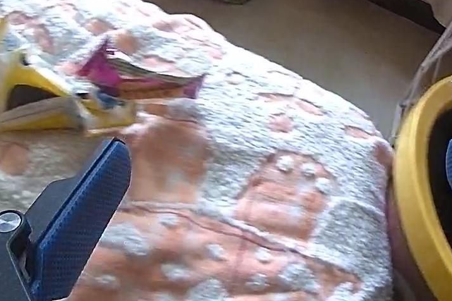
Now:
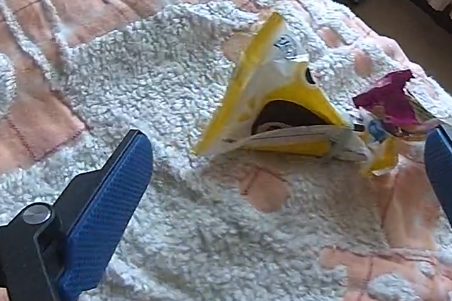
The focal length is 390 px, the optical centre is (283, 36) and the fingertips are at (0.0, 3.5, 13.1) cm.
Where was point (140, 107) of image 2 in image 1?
out of view
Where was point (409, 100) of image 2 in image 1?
[114, 61]
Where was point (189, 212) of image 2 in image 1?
out of view
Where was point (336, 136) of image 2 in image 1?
[67, 106]
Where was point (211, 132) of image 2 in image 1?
out of view
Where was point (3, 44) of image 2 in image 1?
out of view
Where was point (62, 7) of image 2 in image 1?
out of view
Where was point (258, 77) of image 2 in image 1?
out of view
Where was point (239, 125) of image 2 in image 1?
out of view
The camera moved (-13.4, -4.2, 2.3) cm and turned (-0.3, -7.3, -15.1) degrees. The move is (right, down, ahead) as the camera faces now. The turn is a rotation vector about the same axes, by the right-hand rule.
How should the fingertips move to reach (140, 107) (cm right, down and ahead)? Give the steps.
In image 1: out of view, so can't triangulate
Depth by eye ~ 17.5 cm
Right of the camera ~ -6.8 cm
Down from the camera ~ 3.4 cm
Offset = (right, down, depth) - fingertips = (-6.8, 3.4, 17.5) - (0.0, 3.5, 13.1) = (-6.8, -0.1, 4.4) cm
Would closing now pinch that exact spot? no
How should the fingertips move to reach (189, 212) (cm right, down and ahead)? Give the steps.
In image 1: out of view, so can't triangulate
Depth by eye ~ 15.0 cm
Right of the camera ~ -4.0 cm
Down from the camera ~ 7.5 cm
Offset = (right, down, depth) - fingertips = (-4.0, 7.5, 15.0) - (0.0, 3.5, 13.1) = (-4.0, 4.0, 1.9) cm
Would closing now pinch that exact spot? no
